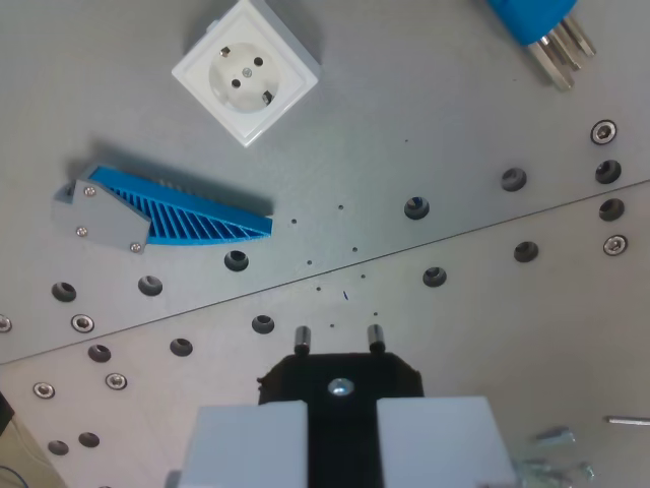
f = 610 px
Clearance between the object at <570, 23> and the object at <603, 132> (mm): 50
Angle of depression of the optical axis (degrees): 64
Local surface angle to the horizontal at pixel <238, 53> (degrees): 34
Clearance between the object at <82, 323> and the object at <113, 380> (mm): 44
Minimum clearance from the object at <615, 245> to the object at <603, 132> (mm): 74
